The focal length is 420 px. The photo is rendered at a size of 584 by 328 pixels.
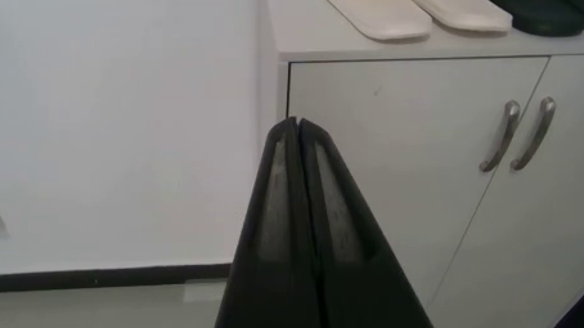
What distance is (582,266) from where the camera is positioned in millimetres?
577

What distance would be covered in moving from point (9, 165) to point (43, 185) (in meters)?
0.06

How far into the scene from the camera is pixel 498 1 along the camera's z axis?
0.39 m

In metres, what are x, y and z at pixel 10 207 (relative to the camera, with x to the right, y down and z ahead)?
(-0.487, 0.076, 0.692)

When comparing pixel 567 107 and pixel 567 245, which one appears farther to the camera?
pixel 567 245

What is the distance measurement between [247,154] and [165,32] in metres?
0.24

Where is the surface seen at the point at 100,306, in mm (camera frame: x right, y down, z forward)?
(-388, 289, 831)

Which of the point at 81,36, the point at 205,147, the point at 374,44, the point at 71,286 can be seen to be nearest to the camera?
the point at 374,44

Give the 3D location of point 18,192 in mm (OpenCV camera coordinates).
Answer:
(-460, 48, 673)

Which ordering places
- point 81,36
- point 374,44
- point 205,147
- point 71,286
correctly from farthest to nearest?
point 71,286, point 205,147, point 81,36, point 374,44

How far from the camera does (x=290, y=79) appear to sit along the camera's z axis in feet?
1.05

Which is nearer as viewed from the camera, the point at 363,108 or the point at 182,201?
the point at 363,108

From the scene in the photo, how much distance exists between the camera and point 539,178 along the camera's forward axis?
0.45 metres

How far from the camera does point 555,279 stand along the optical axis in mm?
595

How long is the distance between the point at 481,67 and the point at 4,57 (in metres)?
0.57

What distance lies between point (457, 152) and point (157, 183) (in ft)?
1.59

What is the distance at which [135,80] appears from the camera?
573mm

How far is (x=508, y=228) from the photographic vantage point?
0.50 metres

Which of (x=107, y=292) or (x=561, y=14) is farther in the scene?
(x=107, y=292)

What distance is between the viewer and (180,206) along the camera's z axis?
74.3 centimetres

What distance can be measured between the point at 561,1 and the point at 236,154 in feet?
1.52

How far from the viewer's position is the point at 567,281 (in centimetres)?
60.1

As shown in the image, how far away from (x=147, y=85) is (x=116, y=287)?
489mm
